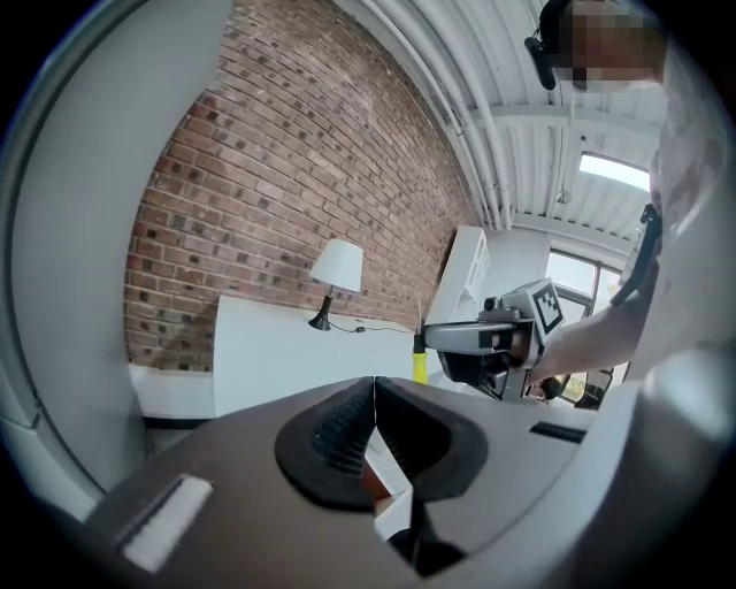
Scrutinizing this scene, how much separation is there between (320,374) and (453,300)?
1575 mm

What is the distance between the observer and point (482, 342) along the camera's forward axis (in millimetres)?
162

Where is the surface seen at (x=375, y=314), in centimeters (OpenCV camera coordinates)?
(4.2, 17.1, 128.9)

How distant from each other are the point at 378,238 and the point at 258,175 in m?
0.746

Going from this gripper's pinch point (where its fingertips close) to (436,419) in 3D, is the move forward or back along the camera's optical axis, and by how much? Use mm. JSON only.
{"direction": "back", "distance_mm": 52}

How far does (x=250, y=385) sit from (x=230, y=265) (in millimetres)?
535

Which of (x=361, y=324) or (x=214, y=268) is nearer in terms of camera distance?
(x=214, y=268)

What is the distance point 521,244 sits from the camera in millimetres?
2239

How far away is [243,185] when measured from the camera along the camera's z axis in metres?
0.521

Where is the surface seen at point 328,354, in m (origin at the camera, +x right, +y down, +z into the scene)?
(-0.133, 0.203, 0.532)

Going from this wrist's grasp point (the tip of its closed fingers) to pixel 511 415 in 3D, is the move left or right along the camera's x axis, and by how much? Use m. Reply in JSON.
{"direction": "right", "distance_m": 0.044}

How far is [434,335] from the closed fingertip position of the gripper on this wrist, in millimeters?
96

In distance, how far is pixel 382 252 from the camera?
1.144 m

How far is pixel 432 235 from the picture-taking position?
152.1 centimetres

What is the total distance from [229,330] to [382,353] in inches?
22.05

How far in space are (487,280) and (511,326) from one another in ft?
9.161

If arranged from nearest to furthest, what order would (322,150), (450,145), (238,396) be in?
(238,396), (322,150), (450,145)

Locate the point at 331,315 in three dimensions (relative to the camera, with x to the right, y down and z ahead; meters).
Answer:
(-0.211, 0.133, 0.947)

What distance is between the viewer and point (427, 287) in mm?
1727

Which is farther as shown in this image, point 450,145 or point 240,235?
point 450,145

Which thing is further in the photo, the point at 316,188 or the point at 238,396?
the point at 316,188

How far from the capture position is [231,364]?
0.979 feet

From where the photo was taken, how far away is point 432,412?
0.063 meters

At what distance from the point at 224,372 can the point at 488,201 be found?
9.581ft

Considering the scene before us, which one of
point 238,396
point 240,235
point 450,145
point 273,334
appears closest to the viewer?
point 238,396

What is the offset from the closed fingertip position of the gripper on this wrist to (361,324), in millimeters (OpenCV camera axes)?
(-56, 142, 901)

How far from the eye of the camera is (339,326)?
0.842 meters
